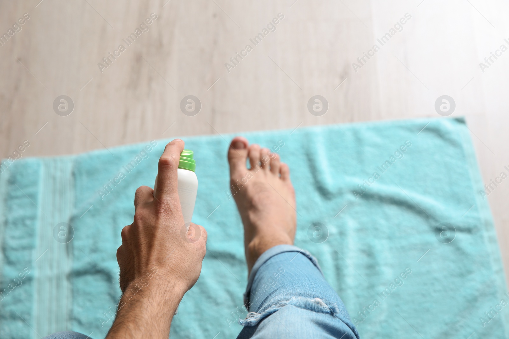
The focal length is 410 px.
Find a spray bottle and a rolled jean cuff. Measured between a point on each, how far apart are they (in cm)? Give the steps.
Spray bottle: pixel (185, 184), depth ~ 49.6 cm
Rolled jean cuff: pixel (270, 255), depth ~ 63.0 cm
Offset in the image plane ~ 15.6 cm
Depth offset = 63.0 - 49.6 = 13.4 cm
Distance = sqrt(offset in the image plane**2 + depth offset**2) = sqrt(15.6**2 + 13.4**2) = 20.6 cm
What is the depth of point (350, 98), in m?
0.841
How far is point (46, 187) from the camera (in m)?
0.809
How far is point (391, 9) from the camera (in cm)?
88.4
